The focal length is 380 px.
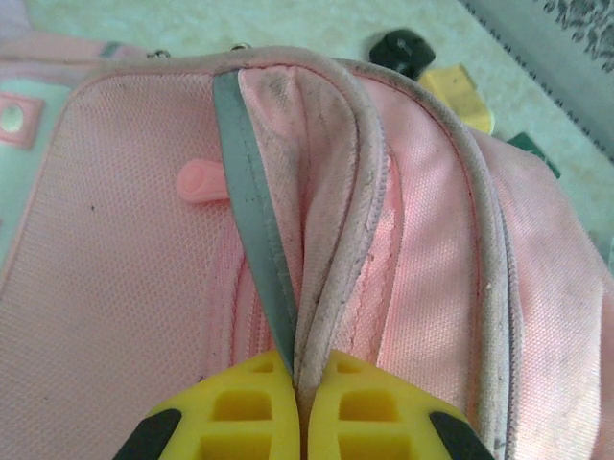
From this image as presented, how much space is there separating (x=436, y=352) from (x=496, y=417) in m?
0.020

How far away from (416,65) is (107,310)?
410 mm

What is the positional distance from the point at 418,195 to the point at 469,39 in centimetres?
52.5

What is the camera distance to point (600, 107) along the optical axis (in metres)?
0.552

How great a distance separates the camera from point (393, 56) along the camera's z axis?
0.415m

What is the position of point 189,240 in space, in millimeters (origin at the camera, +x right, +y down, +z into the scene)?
(-39, 2, 132)

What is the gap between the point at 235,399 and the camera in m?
0.072

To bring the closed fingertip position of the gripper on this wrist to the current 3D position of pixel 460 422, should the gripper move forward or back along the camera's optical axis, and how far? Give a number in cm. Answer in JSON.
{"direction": "back", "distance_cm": 3.3}

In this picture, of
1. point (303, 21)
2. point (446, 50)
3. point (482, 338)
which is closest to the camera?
point (482, 338)

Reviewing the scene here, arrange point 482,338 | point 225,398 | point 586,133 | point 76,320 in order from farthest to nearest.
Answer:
point 586,133 > point 76,320 > point 482,338 > point 225,398

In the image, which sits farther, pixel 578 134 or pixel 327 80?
pixel 578 134

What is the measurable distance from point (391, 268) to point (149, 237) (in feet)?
0.277

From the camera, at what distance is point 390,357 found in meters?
0.101

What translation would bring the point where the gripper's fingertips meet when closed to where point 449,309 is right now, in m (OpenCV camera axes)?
(0.040, -0.014, 0.009)

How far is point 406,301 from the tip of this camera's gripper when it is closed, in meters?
0.035

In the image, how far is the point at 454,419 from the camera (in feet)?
0.202

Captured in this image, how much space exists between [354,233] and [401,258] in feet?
0.109

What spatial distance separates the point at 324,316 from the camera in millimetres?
78

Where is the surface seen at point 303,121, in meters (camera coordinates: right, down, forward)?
(0.001, -0.032, 0.109)

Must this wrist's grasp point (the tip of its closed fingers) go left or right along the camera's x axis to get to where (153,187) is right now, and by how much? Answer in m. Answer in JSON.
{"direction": "left", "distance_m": 0.054}

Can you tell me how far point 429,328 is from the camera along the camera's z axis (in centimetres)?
10.2

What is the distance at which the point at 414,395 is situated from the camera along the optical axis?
69 millimetres

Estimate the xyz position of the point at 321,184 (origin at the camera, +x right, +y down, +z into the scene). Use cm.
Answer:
(0.5, -1.2, 9.7)

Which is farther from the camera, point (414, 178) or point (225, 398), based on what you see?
point (414, 178)

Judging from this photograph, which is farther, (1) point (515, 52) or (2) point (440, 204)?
(1) point (515, 52)

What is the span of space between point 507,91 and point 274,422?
1.864 ft

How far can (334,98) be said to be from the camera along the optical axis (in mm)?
100
